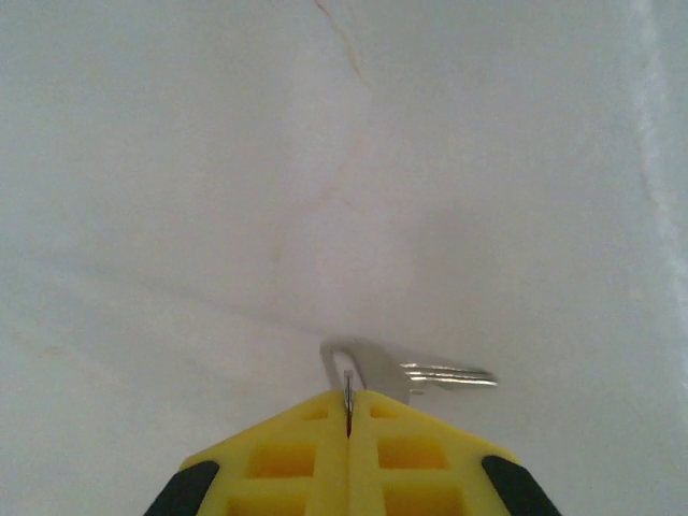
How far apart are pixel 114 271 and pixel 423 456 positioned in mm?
127

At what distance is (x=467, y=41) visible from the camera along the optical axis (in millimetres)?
122

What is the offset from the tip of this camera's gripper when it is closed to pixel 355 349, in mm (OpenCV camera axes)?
(2, -6, 39)

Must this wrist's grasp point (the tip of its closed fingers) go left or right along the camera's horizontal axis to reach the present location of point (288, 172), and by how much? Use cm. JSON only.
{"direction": "left", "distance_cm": 1.9}

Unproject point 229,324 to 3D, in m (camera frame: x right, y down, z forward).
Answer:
(-0.039, 0.022, 0.142)

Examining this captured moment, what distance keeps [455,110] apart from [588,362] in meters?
0.082

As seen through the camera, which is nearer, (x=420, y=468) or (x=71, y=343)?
(x=420, y=468)

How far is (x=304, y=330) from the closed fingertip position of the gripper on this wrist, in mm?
46

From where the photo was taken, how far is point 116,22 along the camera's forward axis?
147 millimetres

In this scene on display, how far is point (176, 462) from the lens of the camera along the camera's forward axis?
14.8 centimetres

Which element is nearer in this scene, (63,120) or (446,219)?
(446,219)

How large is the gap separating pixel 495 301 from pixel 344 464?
3.03 inches

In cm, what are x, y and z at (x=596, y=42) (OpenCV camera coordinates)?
(6.9, -5.9, 11.5)

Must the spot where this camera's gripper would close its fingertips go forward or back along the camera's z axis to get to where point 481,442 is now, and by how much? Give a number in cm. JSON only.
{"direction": "back", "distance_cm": 2.5}

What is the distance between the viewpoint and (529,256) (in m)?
0.121

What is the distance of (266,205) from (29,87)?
104 mm

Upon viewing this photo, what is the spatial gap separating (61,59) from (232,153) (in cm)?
7.7

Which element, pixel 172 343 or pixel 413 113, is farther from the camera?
pixel 172 343

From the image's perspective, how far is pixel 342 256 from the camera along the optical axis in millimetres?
132

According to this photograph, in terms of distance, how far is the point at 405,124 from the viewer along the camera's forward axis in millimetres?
127

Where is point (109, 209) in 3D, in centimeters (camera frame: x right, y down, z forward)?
(-8.4, -1.7, 15.0)

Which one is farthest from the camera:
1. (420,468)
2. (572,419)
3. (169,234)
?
(169,234)

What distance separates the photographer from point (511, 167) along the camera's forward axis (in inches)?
4.75

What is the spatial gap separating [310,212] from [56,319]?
4.20 inches

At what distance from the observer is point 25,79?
15.6cm

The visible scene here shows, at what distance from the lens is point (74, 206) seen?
0.503ft

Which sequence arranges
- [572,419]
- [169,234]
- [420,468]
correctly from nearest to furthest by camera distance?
[420,468]
[572,419]
[169,234]
